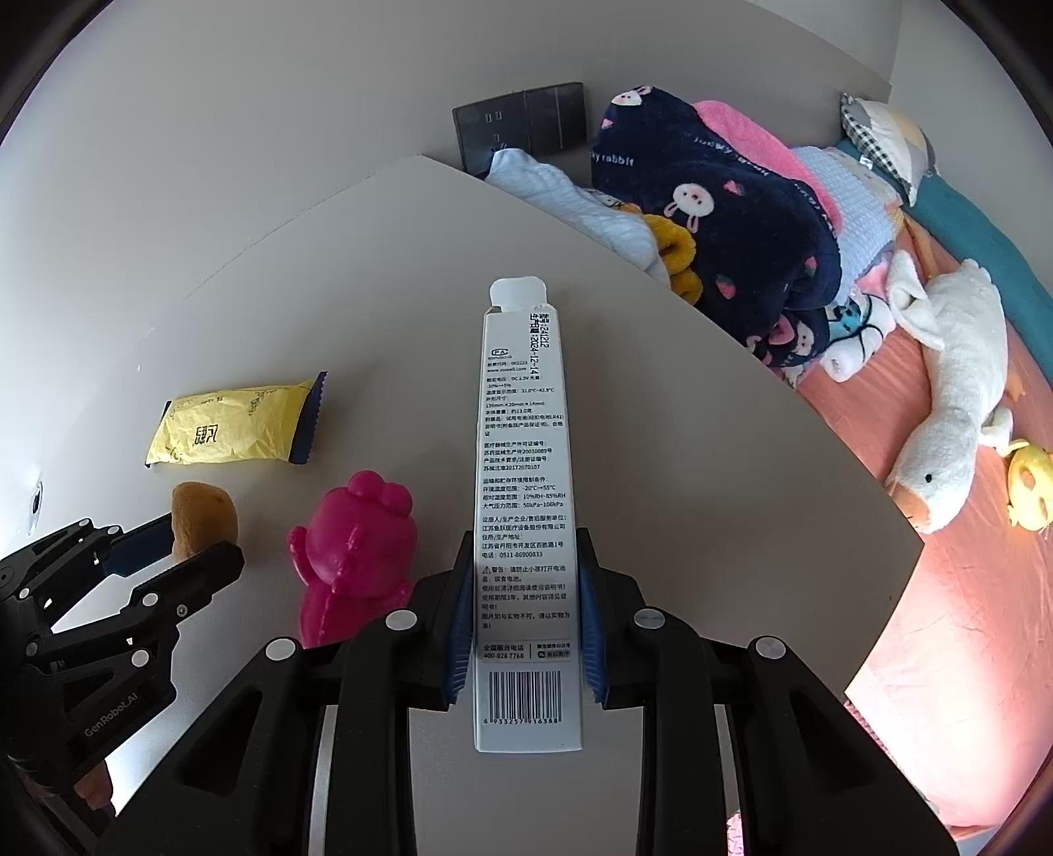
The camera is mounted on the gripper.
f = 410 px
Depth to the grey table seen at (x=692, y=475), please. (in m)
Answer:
0.150 meters
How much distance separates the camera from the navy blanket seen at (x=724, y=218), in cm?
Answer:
28.3 centimeters
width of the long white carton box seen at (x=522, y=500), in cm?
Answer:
2.6 centimeters
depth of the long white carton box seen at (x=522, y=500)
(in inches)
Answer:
4.2 inches
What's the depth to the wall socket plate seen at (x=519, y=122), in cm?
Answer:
33.6 centimeters
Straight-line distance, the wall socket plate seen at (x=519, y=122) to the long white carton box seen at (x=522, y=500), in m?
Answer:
0.428 meters
